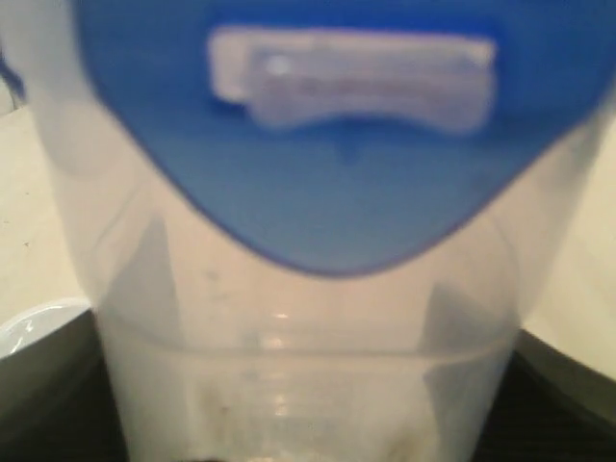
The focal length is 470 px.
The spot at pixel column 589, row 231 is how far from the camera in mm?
333 mm

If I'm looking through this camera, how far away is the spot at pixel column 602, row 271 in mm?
292 mm

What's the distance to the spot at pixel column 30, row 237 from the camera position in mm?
302 mm

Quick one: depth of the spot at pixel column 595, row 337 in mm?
243 mm

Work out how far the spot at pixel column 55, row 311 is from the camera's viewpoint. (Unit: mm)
234 mm

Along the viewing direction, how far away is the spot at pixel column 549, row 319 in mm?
255 mm

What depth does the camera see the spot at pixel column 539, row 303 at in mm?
266 mm

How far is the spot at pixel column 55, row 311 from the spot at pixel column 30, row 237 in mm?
91 mm

